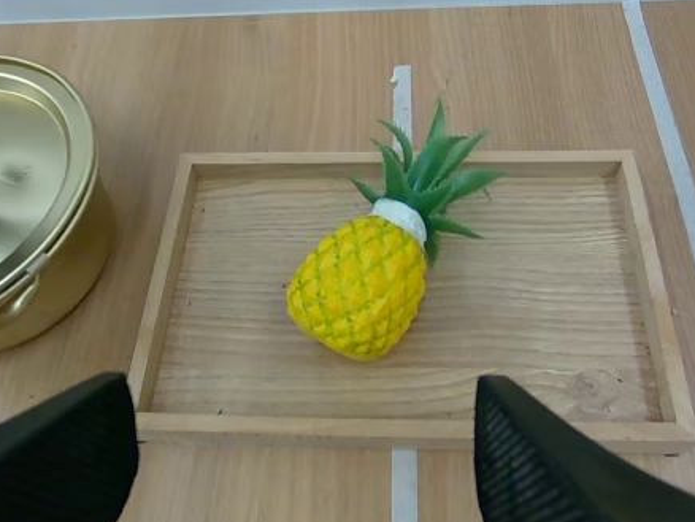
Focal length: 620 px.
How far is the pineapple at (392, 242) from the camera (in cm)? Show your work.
True span ~ 11.3 cm
Edges: (333, 348), (453, 136)
Span in pixels = sqrt((453 - 333)**2 + (348 - 136)**2) = 244 px
Distance from the camera = focal length * true span / span in pixels = 620 * 11.3 / 244 = 28.7 cm
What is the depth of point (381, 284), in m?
0.27
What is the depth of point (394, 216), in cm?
29.0
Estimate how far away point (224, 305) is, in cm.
32.9
